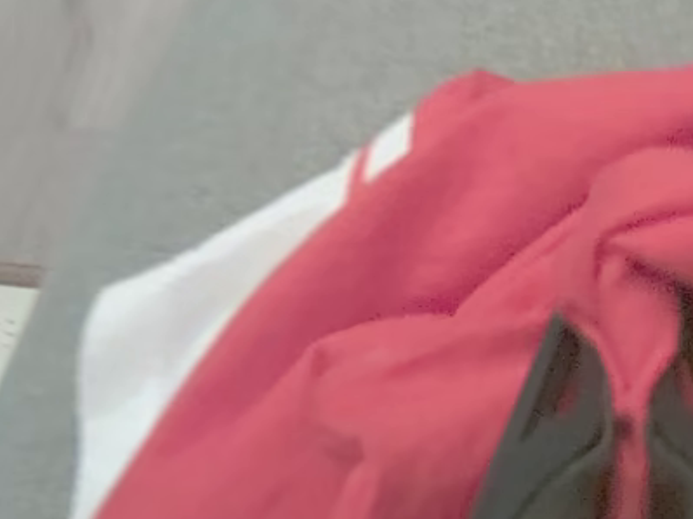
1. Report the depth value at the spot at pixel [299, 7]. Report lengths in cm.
approximately 26.7 centimetres
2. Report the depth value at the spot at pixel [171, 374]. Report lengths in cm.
approximately 17.5 centimetres
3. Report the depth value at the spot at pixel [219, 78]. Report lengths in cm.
approximately 26.2 centimetres
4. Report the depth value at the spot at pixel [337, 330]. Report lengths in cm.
approximately 13.9 centimetres
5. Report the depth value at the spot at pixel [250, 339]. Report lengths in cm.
approximately 14.2 centimetres
